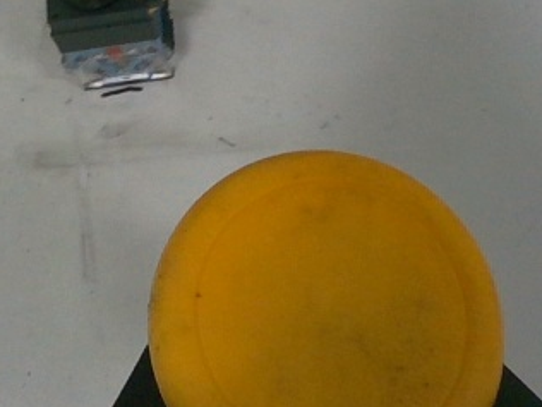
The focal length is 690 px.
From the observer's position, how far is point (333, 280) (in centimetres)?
7.1

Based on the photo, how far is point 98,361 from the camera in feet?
0.66

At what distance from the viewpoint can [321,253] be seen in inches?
2.83

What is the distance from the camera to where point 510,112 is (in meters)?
0.22

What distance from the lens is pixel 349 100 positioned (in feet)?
0.73

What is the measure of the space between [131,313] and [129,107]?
7.0cm

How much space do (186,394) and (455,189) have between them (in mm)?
158

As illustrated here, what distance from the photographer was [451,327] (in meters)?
0.07

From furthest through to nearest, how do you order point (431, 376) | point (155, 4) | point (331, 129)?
point (331, 129), point (155, 4), point (431, 376)

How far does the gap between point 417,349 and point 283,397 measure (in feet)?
0.05

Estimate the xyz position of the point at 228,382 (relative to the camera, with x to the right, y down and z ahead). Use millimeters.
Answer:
(-4, 17, 68)

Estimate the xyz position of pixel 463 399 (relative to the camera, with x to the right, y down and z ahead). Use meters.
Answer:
(0.018, 0.019, 0.069)

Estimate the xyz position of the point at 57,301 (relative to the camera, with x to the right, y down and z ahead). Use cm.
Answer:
(-6.5, 3.0, 20.7)

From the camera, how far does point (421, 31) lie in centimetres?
23.1

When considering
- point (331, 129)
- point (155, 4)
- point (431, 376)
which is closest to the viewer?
point (431, 376)

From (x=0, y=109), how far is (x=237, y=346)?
192mm

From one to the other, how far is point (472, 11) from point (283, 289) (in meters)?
0.19

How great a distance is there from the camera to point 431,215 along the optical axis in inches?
2.98

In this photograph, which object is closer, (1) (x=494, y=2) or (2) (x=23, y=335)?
(2) (x=23, y=335)

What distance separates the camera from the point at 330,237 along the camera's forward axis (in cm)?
7.2

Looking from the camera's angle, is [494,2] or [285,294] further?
[494,2]

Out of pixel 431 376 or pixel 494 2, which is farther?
pixel 494 2

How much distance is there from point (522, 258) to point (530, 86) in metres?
0.06
